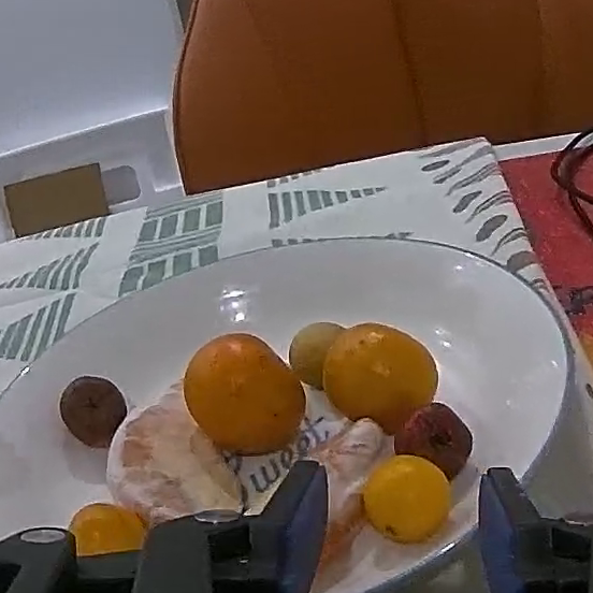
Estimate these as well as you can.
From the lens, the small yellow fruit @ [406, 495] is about twenty-two centimetres away.
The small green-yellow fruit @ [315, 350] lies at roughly twenty-nine centimetres from the camera.
